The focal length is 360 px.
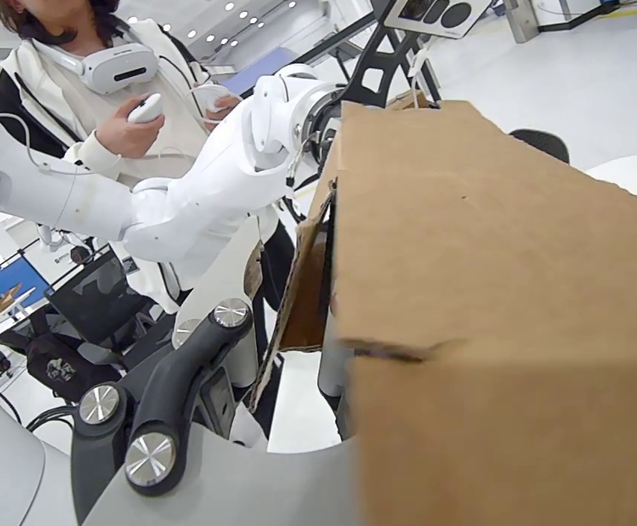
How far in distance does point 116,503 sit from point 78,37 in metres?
0.845

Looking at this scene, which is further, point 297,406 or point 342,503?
point 297,406

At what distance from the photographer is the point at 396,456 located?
0.051 m

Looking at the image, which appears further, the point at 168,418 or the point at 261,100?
the point at 261,100

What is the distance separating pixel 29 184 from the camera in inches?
16.60

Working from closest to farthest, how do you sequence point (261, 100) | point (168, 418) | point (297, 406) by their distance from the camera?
1. point (168, 418)
2. point (261, 100)
3. point (297, 406)

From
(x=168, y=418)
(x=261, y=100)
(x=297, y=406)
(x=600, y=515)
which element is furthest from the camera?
(x=297, y=406)

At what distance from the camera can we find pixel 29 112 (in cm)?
55.9

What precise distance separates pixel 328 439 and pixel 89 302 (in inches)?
50.12

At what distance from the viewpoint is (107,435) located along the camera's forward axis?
0.070 meters

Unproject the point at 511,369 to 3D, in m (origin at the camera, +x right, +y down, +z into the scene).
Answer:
(0.027, 0.015, 0.054)

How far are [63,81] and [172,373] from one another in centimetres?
74.5

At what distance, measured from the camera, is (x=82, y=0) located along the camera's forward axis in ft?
1.915

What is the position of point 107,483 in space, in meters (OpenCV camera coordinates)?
(-0.038, 0.039, 0.065)

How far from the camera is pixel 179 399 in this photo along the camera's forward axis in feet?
0.232

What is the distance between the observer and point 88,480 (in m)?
0.065

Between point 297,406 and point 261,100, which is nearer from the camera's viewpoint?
point 261,100

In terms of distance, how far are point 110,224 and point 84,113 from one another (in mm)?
264

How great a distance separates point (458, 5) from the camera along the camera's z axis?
0.633ft

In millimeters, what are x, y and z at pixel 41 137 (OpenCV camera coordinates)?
(-499, -217, 582)

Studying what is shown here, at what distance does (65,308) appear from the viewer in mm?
1255

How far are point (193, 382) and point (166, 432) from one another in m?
0.012

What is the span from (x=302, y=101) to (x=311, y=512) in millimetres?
296
